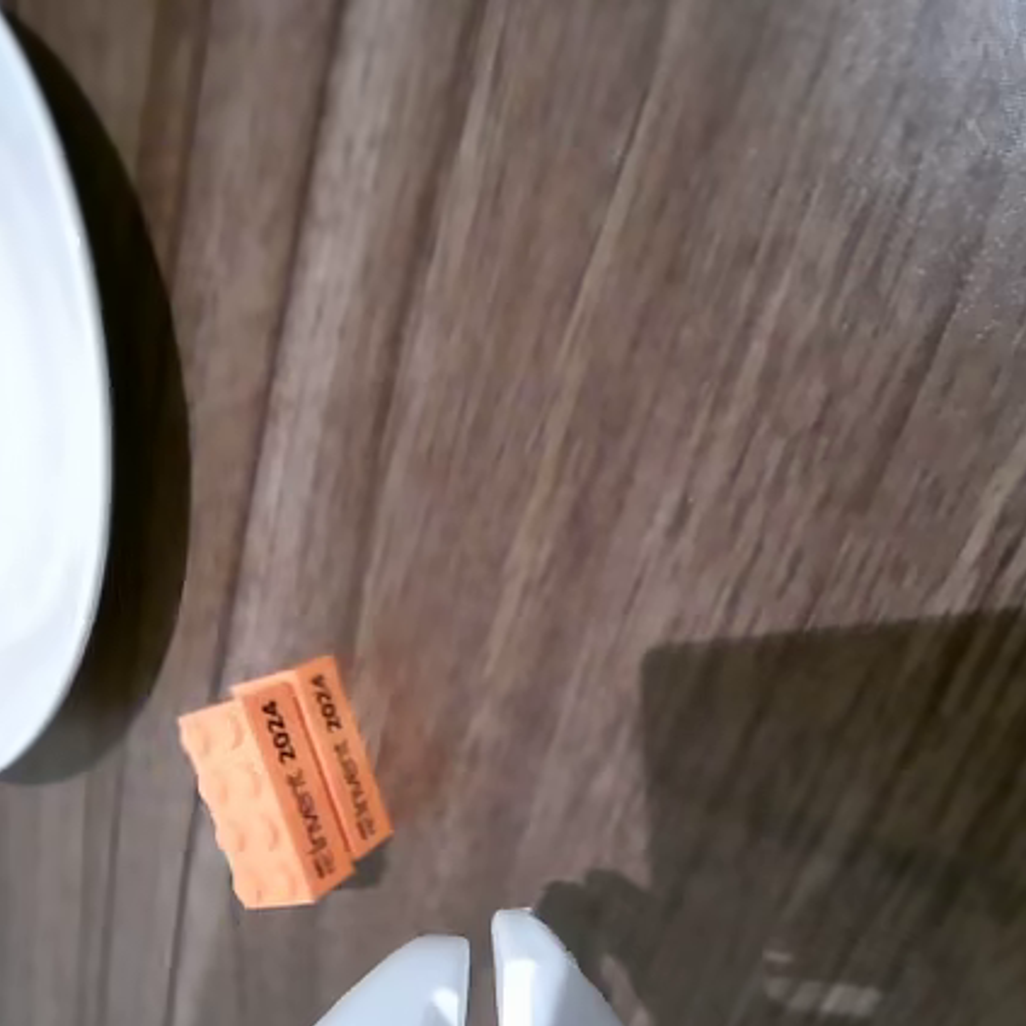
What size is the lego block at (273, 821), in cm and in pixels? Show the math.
True span ~ 3.4 cm
Edge pixels: (232, 703), (301, 902)
Span in the image = sqrt((301 - 232)**2 + (902 - 703)**2) = 211 px
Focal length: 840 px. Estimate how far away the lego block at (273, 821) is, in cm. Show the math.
Depth = focal length * true span / span in the image = 840 * 3.4 / 211 = 13.5 cm
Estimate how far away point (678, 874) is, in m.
0.121
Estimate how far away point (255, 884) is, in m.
0.140
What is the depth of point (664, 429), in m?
0.109
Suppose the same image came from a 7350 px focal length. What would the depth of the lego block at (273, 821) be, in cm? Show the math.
Depth = focal length * true span / span in the image = 7350 * 3.4 / 211 = 118.4 cm
